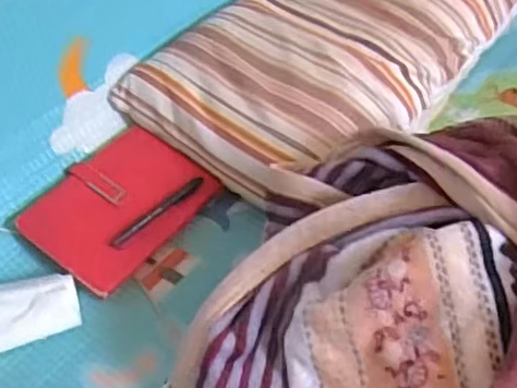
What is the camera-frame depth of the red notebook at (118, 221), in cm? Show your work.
Opposite edges: (54, 262), (175, 151)
Actual size across the line of sight ≈ 19.6 cm
Apparent size = √((175 - 54)² + (262 - 151)²) = 164 px
Focal length ≈ 700 px
Depth = focal length × actual size / apparent size = 700 × 19.6 / 164 = 83.7 cm
